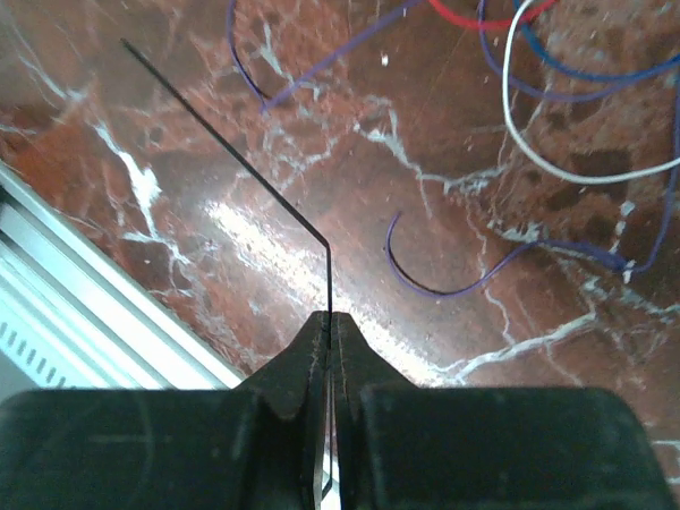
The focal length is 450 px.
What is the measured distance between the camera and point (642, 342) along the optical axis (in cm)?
21.9

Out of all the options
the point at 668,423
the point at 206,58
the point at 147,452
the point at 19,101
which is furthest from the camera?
the point at 19,101

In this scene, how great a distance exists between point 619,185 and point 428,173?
0.294 ft

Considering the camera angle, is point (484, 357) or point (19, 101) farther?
point (19, 101)

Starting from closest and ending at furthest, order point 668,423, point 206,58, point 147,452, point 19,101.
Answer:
1. point 147,452
2. point 668,423
3. point 206,58
4. point 19,101

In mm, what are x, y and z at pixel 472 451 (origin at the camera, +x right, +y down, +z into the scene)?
(9, 14, 31)

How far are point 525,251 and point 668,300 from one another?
0.227ft

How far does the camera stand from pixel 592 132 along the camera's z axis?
212 mm

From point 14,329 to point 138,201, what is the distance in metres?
0.162

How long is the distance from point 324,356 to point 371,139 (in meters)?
0.167

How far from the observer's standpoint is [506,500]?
0.029 metres

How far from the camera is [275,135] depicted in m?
0.257

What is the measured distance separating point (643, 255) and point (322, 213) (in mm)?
163

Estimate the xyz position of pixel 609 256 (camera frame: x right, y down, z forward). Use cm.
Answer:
(13.2, 0.1, 21.8)

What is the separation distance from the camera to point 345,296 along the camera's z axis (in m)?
0.260

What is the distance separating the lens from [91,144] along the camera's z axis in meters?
0.295

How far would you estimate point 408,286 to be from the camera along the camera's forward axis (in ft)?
0.815

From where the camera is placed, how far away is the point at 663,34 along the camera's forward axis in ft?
0.650

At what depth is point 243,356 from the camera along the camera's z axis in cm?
28.7

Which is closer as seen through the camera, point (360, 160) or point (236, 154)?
point (360, 160)

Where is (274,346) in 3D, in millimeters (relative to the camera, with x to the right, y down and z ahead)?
(-41, 57, 279)

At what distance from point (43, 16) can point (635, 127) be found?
0.355 metres

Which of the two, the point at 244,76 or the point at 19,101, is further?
the point at 19,101
